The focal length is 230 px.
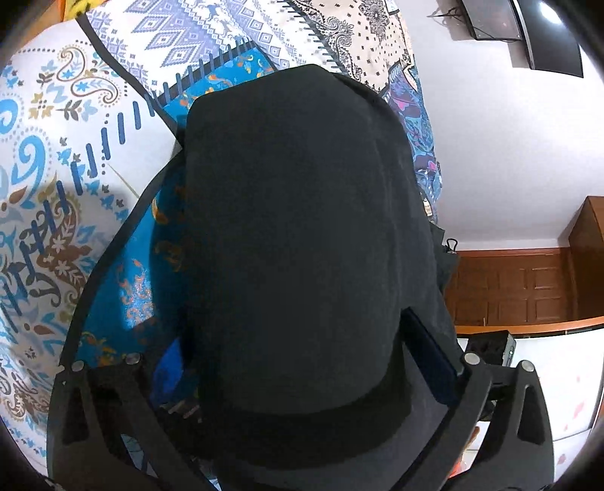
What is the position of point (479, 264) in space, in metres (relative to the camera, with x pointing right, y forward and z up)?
(1.673, 1.722, -0.196)

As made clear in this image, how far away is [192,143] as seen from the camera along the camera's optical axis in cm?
8.8

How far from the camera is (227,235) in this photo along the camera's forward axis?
8.1 cm

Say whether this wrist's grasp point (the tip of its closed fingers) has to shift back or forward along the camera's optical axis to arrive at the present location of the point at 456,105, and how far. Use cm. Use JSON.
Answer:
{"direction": "forward", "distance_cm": 79.1}

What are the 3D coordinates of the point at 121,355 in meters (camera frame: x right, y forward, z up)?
(-0.086, 0.076, -0.053)

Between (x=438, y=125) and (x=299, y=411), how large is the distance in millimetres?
1528

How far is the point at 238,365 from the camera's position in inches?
2.87

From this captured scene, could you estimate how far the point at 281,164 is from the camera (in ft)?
0.277

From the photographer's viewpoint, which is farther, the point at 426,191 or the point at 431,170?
the point at 431,170

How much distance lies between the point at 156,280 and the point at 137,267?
0.012 metres

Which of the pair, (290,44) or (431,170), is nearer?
(290,44)

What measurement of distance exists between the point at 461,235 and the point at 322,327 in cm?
235.7

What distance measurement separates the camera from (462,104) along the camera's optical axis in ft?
2.930

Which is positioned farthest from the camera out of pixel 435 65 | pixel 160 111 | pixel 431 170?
pixel 435 65

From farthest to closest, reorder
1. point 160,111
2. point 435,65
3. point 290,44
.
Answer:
point 435,65
point 290,44
point 160,111

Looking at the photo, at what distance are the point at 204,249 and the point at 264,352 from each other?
0.044 meters

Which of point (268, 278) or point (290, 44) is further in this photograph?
point (290, 44)

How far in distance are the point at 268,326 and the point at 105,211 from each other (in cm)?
8.3

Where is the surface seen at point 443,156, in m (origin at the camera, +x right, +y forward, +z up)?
(0.946, 1.270, 0.585)

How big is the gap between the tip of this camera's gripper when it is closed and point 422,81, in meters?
1.354

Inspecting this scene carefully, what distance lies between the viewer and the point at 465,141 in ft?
3.570

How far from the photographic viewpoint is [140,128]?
0.078 m

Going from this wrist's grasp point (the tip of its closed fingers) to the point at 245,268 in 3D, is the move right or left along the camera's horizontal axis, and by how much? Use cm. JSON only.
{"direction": "left", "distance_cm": 1.9}

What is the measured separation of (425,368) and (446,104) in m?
1.434

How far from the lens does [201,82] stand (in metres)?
0.105

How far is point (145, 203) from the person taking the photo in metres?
0.089

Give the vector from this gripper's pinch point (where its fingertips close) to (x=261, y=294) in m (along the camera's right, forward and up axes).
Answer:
(-0.014, -0.054, 0.018)
